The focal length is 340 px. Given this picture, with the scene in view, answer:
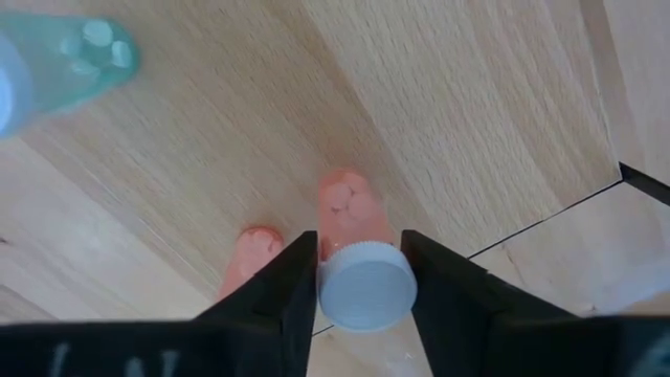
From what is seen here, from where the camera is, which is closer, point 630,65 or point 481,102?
point 481,102

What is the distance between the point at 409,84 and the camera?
13.1 cm

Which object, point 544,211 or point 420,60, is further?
point 544,211

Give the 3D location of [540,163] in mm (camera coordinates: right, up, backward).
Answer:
(93, 10, -151)

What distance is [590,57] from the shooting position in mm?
131

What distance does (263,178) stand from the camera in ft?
0.479

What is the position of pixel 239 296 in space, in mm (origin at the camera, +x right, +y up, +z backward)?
(-18, -20, -63)

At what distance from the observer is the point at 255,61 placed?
12.4cm

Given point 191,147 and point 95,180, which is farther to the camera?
point 95,180

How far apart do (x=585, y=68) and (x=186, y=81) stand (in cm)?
15.5

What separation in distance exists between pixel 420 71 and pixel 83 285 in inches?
9.72

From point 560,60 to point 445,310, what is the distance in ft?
0.367

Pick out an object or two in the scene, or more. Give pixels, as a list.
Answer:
- tiny pink bottle [351,226]

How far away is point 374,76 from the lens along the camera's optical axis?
12.9cm

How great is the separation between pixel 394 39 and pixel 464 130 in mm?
48

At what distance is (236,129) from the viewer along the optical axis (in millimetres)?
135

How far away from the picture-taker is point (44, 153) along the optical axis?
0.596ft

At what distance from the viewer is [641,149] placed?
7.83 inches
